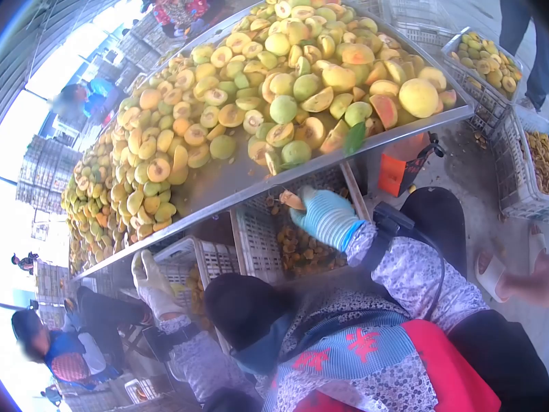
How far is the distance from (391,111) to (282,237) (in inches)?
24.30

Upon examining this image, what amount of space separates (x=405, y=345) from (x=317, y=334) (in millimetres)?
193

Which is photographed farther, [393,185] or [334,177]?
[334,177]

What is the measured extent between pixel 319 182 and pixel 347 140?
1.593 ft

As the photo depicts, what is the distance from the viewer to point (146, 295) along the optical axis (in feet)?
1.036

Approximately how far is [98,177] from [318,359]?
1.054 m

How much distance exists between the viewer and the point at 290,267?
0.763 meters

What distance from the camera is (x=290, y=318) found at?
0.370 m

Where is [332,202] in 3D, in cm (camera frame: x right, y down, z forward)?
(9.2, -0.7, 32.9)

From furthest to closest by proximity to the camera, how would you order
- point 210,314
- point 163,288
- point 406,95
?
point 210,314 → point 163,288 → point 406,95

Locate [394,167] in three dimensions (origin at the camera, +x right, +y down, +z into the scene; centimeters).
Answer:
(35.4, -11.5, 54.4)

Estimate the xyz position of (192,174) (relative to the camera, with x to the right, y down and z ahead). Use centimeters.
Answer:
(-22.7, -8.8, 55.3)

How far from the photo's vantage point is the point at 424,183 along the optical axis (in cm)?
64.5

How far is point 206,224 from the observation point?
120.1 centimetres

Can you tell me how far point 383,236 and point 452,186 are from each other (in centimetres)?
65.2

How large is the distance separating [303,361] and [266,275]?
436mm

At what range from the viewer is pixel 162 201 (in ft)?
1.723

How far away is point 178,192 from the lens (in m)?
0.573

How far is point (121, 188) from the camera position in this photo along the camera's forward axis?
0.580 metres

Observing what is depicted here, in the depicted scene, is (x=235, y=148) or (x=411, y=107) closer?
(x=411, y=107)

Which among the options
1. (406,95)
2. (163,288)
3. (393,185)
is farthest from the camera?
(393,185)

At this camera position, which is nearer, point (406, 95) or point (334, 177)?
point (406, 95)

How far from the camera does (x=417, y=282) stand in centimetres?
22.1
